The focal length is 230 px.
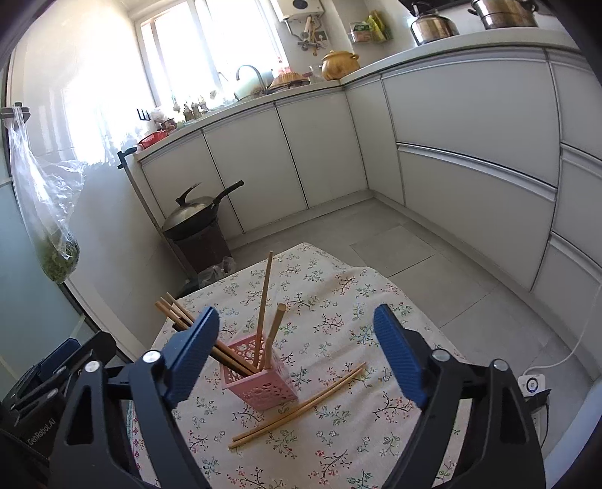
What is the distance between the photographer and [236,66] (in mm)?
1345

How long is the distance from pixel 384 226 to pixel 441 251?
354 mm

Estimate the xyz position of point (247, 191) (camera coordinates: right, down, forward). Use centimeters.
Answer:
(-27.3, -31.6, 122.4)

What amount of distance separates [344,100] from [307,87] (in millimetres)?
224

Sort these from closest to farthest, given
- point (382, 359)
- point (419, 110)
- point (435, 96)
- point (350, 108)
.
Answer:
1. point (382, 359)
2. point (435, 96)
3. point (419, 110)
4. point (350, 108)

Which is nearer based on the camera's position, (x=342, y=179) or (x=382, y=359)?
(x=382, y=359)

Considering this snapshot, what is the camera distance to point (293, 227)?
1.404 m

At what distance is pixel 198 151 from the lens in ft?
3.473

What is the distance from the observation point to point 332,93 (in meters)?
1.056

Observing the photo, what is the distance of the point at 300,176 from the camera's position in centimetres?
125.4

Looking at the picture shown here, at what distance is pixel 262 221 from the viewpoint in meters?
1.333

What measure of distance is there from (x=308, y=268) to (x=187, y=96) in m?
1.713

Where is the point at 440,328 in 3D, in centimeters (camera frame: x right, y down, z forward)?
(42.5, 23.6, 56.3)

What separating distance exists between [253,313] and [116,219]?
2.356 feet

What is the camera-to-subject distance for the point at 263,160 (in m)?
1.163

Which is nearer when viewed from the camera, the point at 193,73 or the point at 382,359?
the point at 382,359

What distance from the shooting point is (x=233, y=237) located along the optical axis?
1336mm
